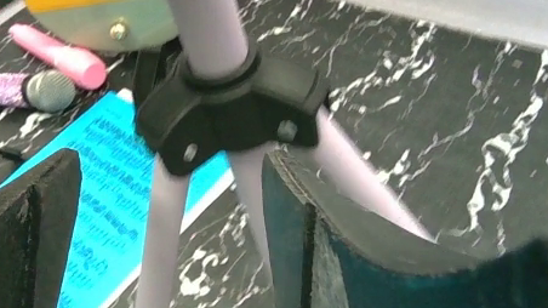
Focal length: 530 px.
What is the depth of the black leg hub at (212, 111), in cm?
16.7
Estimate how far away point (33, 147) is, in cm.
61.4
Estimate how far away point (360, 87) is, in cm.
54.3
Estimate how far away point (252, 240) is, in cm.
45.0
